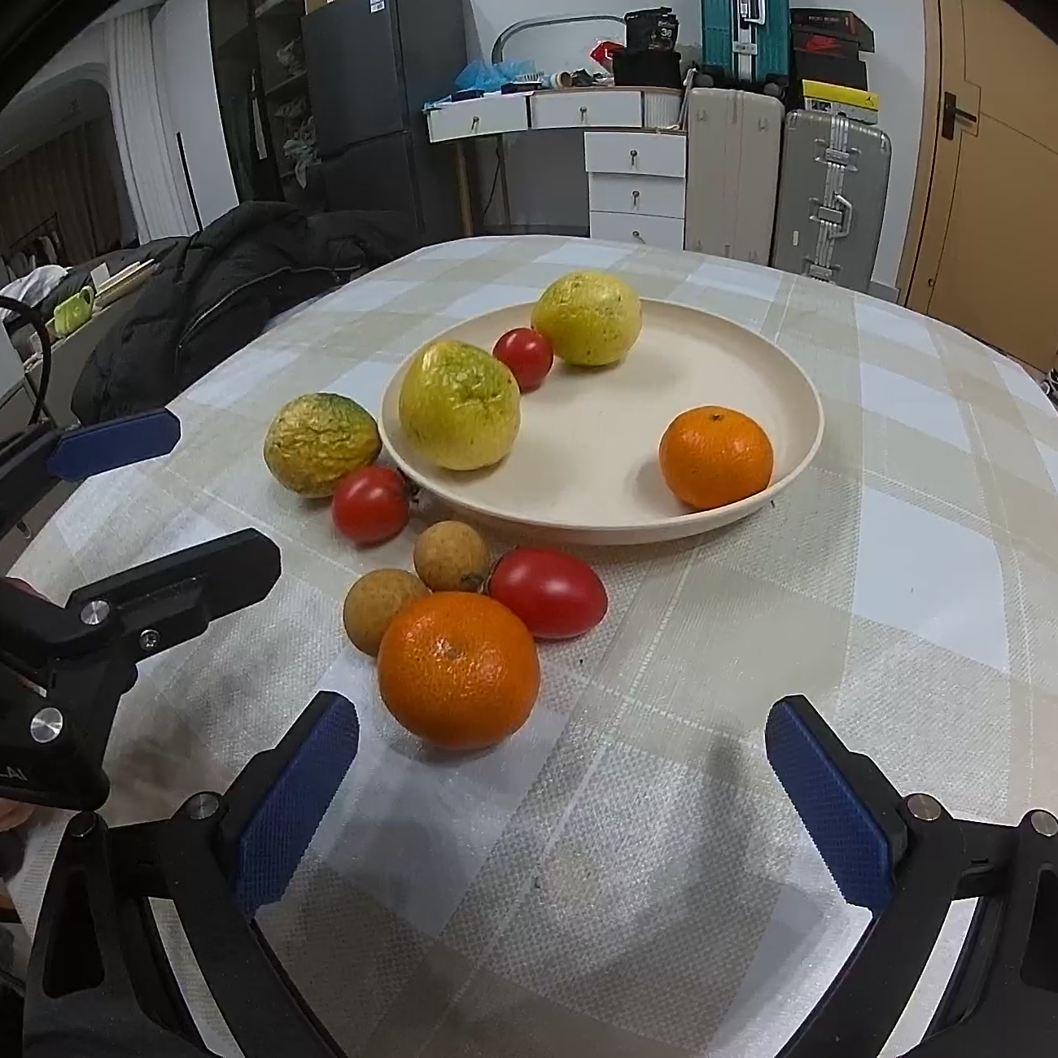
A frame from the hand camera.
If my eyes are on the big orange mandarin at (458, 659) and I'm where the camera is, should I glance right or left to spot the black jacket at (260, 259)? Answer in JSON.
Answer:
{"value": "left"}
Turn the picture a quarter turn clockwise: would the black jacket at (260, 259) be above or below the big orange mandarin at (458, 659)? Answer in JSON.
Answer:
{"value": "above"}
